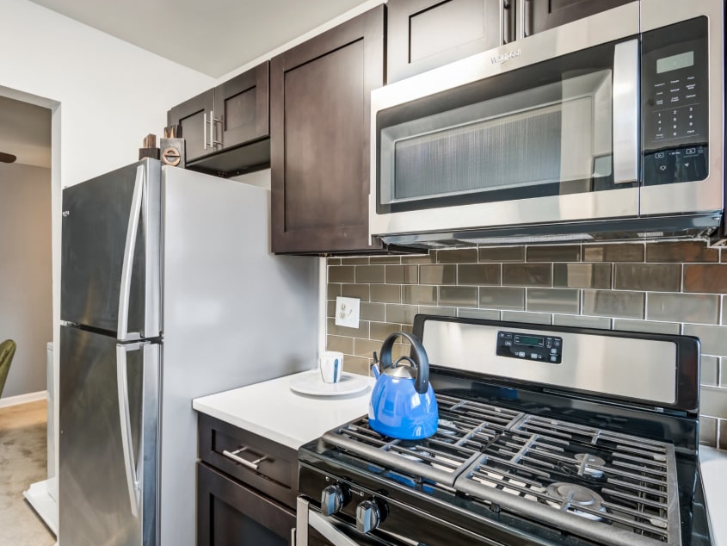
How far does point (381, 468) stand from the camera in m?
0.88

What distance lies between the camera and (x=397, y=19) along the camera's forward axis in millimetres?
1236

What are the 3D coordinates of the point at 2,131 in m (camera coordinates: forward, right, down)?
(3.29, -2.98, -1.17)

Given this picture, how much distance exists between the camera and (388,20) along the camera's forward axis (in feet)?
4.13

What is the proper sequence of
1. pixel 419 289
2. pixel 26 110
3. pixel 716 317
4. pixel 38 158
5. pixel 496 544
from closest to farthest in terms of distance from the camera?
pixel 496 544 → pixel 716 317 → pixel 419 289 → pixel 26 110 → pixel 38 158

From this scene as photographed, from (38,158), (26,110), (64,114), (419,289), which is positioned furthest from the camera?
(38,158)

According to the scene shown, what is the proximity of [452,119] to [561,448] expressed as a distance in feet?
2.76

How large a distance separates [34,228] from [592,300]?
5.28 meters

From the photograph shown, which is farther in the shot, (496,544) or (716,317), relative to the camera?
(716,317)

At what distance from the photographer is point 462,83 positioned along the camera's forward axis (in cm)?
106

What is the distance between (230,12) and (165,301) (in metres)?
1.39

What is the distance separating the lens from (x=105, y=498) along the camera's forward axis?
57.5 inches

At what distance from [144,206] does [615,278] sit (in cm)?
145

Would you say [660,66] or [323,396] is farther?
[323,396]

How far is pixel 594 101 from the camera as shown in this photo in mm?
905

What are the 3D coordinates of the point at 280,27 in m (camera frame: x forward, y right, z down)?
(2.00, -0.41, -1.20)

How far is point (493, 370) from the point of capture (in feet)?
4.31

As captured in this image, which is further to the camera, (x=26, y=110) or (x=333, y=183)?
(x=26, y=110)

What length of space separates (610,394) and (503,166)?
67cm

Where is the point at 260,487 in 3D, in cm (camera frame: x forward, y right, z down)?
(121, -30, 62)

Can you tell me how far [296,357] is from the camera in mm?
1792

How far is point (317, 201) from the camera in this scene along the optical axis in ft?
4.73

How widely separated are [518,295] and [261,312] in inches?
37.3
